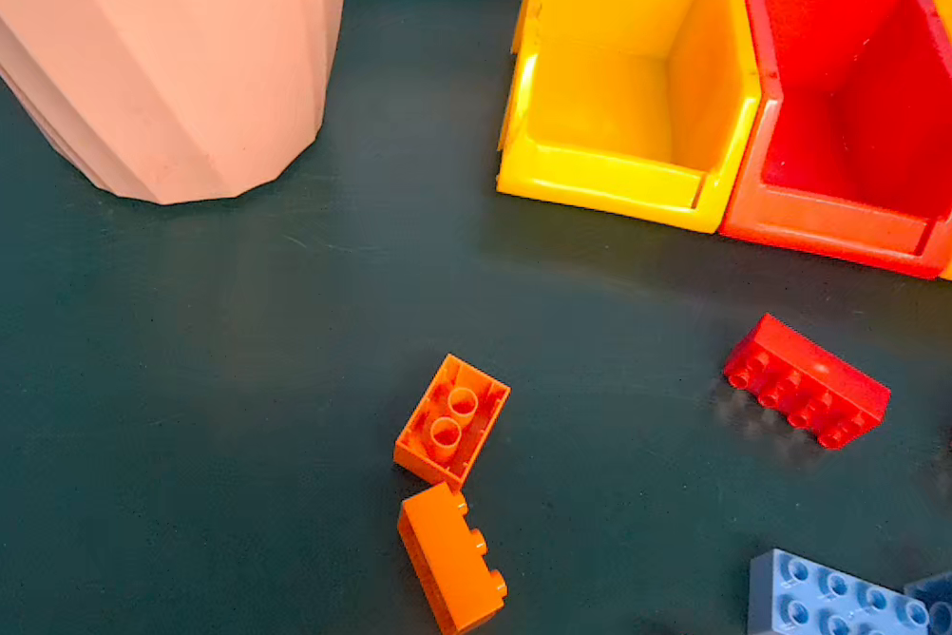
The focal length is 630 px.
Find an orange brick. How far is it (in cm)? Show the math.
Position in the image: (466, 592)
Endpoints: (417, 575), (485, 542)
Size in the image = √((485 − 417)² + (575 − 542)²) = 76 px
Real size ≈ 2.8 cm
Depth = focal length × real size ÷ size in the image = 630 × 2.8 ÷ 76 = 23.2 cm
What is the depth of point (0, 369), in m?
0.282
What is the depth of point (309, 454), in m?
0.280
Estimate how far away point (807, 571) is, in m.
0.260
